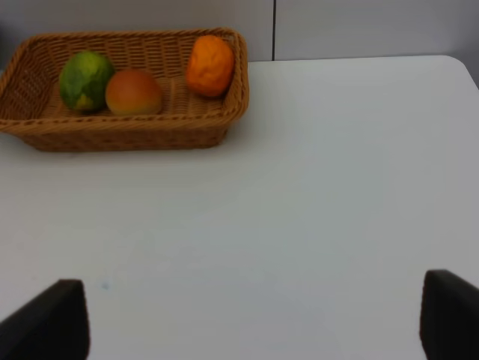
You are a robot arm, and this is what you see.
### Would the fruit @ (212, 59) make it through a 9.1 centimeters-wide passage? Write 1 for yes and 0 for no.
1

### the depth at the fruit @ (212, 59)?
~54.5 centimeters.

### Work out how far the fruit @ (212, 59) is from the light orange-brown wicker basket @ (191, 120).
~10.5 centimeters.

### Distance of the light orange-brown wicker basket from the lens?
~48.2 centimeters.

